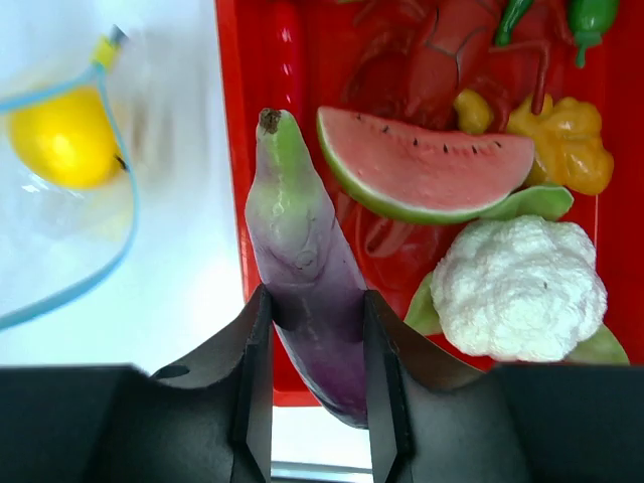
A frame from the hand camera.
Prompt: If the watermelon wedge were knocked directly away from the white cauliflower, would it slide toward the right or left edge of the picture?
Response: left

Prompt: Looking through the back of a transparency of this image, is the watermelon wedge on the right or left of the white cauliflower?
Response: right

